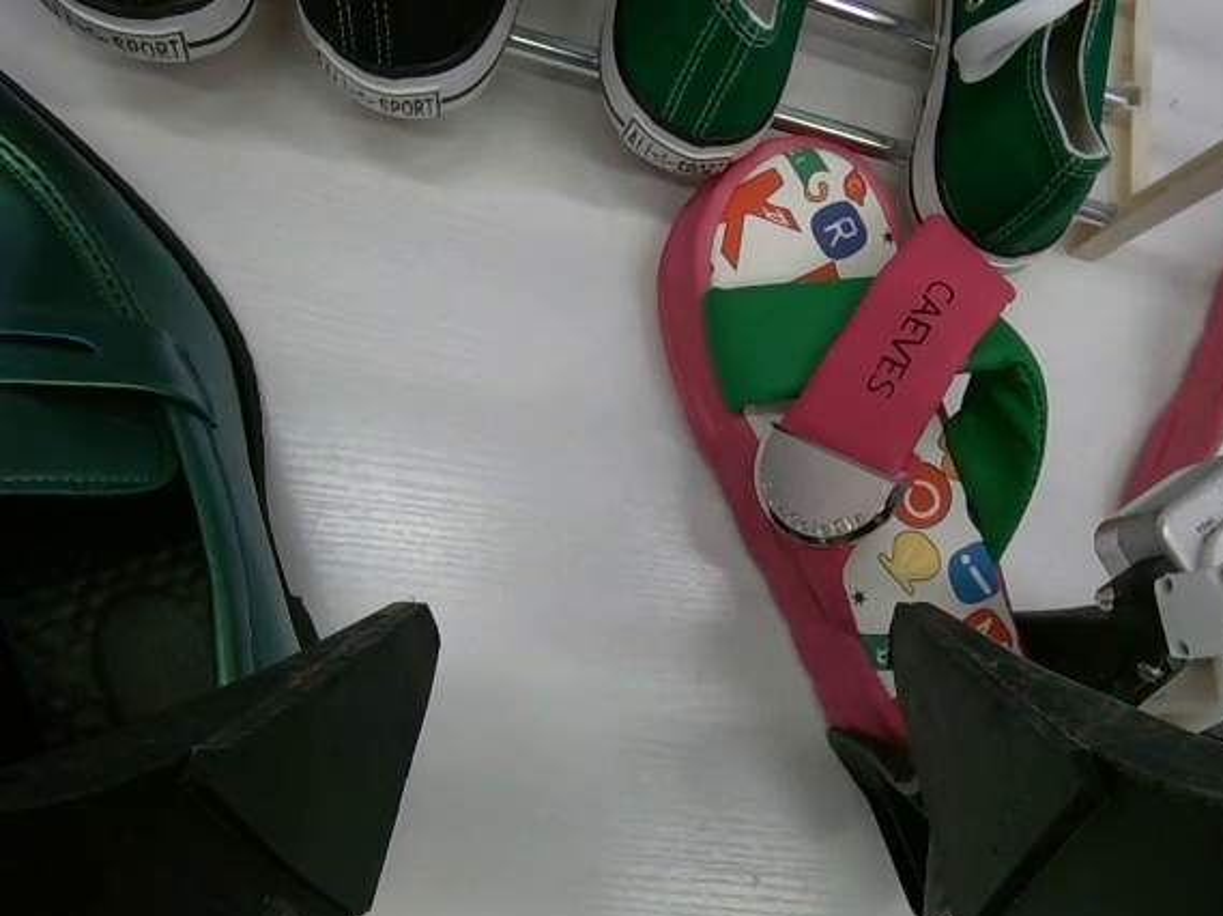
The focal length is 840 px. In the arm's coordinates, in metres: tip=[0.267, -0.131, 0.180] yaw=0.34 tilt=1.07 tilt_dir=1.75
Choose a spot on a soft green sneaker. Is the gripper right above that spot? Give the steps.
Soft green sneaker: pixel (1011, 155)
Spot straight below the gripper: (550, 644)
Gap right in the image ≈ 0.147 m
Gap up in the image ≈ 0.166 m
Image right, in the arm's axes = (cos(yaw), sin(yaw)) = (cos(0.34), sin(0.34)) = (0.943, 0.333)
Image up, in the arm's axes = (-sin(yaw), cos(yaw)) = (-0.333, 0.943)
Move = gap right × image right + gap up × image up = 0.147 × (0.943, 0.333) + 0.166 × (-0.333, 0.943) = (0.083, 0.205) m
New position = tip + move = (0.267, -0.131) + (0.083, 0.205) = (0.350, 0.074) m
Length of the move = √(0.083² + 0.205²) = 0.221 m
Lined up (within 0.02 m)? 0.221 ≥ 0.02, so no
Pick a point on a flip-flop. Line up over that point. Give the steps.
Flip-flop: pixel (828, 332)
Spot straight below the gripper: (550, 644)
Gap right in the image ≈ 0.092 m
Gap up in the image ≈ 0.111 m
Image right, in the arm's axes = (cos(yaw), sin(yaw)) = (cos(0.34), sin(0.34)) = (0.943, 0.333)
Image up, in the arm's axes = (-sin(yaw), cos(yaw)) = (-0.333, 0.943)
Move = gap right × image right + gap up × image up = 0.092 × (0.943, 0.333) + 0.111 × (-0.333, 0.943) = (0.050, 0.135) m
New position = tip + move = (0.267, -0.131) + (0.050, 0.135) = (0.317, 0.004) m
Length of the move = √(0.050² + 0.135²) = 0.144 m
Lined up already (within 0.02 m)? 0.144 ≥ 0.02, so no
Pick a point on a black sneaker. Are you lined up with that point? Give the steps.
Black sneaker: pixel (409, 59)
Spot straight below the gripper: (550, 644)
Gap right in the image ≈ -0.055 m
Gap up in the image ≈ 0.175 m
Image right, in the arm's axes = (cos(yaw), sin(yaw)) = (cos(0.34), sin(0.34)) = (0.943, 0.333)
Image up, in the arm's axes = (-sin(yaw), cos(yaw)) = (-0.333, 0.943)
Move = gap right × image right + gap up × image up = -0.055 × (0.943, 0.333) + 0.175 × (-0.333, 0.943) = (-0.110, 0.147) m
New position = tip + move = (0.267, -0.131) + (-0.110, 0.147) = (0.157, 0.016) m
Length of the move = √((-0.110)² + 0.147²) = 0.184 m
Lined up (within 0.02 m)? 0.184 ≥ 0.02, so no
